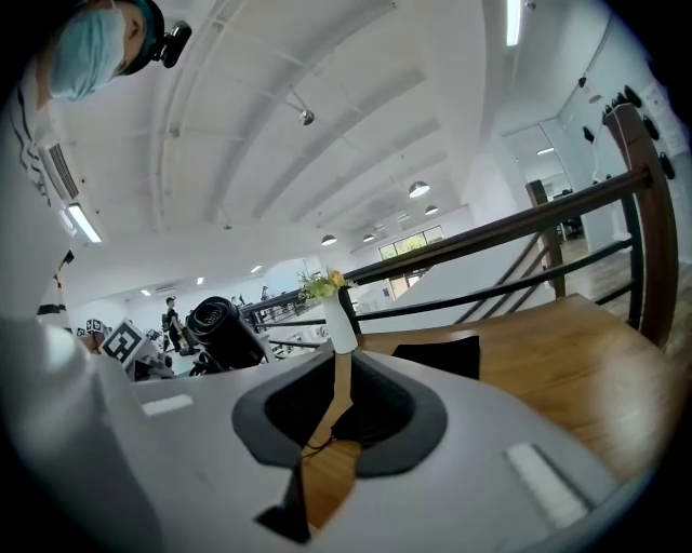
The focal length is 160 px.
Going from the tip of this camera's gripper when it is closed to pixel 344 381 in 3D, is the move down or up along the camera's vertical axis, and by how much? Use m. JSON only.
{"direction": "down", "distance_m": 0.272}

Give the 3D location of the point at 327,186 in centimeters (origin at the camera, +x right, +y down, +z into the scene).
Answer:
(-42.1, -231.3, 411.9)

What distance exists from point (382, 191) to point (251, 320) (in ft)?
15.31

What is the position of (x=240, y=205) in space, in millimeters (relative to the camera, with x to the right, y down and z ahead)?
(-2590, -1684, 3612)

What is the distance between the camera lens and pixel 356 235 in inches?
246.79

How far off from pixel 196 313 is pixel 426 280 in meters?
2.11

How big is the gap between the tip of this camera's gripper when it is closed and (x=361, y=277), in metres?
0.68

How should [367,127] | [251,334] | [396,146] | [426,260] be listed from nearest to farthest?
1. [251,334]
2. [426,260]
3. [367,127]
4. [396,146]

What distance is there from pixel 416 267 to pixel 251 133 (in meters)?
3.39

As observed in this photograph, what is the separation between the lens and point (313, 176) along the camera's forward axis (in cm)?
367.0

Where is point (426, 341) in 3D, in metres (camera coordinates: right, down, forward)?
(0.278, 0.232, 0.486)

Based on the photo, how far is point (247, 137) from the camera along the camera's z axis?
2.17 metres

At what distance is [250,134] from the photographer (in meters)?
2.13

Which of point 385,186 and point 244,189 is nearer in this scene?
point 244,189

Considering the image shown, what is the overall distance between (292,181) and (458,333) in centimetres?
424.4

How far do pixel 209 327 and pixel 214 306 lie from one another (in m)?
0.03

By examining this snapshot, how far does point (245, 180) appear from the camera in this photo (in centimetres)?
305.7

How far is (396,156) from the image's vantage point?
3466 millimetres

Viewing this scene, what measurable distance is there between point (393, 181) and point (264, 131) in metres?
3.53

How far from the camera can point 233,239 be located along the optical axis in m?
3.85

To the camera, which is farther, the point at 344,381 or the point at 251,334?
the point at 344,381

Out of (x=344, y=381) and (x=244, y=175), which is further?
(x=244, y=175)

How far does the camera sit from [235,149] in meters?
2.27

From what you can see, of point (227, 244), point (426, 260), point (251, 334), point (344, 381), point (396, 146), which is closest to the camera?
point (251, 334)

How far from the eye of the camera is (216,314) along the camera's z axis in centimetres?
18.7

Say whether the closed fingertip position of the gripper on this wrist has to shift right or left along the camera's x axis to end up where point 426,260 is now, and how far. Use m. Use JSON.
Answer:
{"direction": "right", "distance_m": 0.337}

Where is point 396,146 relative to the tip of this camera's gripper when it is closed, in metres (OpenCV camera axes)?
(1.270, -3.025, 3.111)
